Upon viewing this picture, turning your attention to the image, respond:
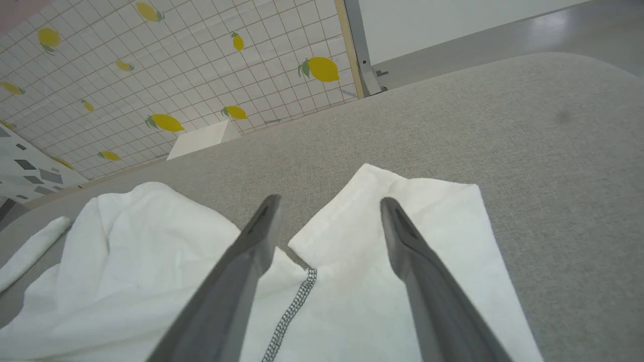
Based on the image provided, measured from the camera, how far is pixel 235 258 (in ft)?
0.242

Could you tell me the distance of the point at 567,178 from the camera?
176 millimetres

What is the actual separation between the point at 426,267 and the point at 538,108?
25.1 cm

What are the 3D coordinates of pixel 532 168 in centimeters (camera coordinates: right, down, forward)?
(16.3, -0.8, 18.8)

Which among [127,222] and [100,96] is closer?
[127,222]

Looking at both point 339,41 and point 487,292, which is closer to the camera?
point 487,292

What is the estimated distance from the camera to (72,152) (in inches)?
37.54

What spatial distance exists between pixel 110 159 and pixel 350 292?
4.026 feet

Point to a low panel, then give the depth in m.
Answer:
[150, 75], 0.744 m

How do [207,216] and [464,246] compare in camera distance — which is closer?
[464,246]

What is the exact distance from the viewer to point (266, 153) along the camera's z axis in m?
0.309

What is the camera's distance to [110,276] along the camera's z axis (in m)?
0.231

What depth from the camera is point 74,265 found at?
249 millimetres

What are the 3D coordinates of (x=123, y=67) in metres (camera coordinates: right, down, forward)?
(-0.594, -0.336, 0.720)

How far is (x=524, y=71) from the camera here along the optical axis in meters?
0.275

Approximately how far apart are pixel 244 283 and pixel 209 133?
34.64 inches

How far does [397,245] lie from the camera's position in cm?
8.5

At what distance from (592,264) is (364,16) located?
2.894 feet
